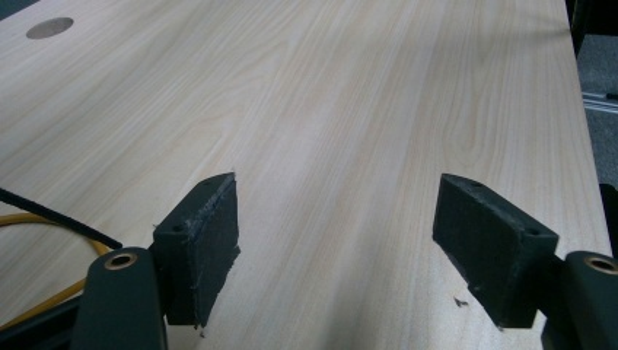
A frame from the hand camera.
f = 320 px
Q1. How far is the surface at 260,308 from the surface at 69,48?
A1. around 34.0 centimetres

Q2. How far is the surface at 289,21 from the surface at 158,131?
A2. around 17.7 centimetres

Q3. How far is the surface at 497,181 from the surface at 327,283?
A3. around 11.5 centimetres

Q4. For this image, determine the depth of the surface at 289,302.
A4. around 14.9 centimetres

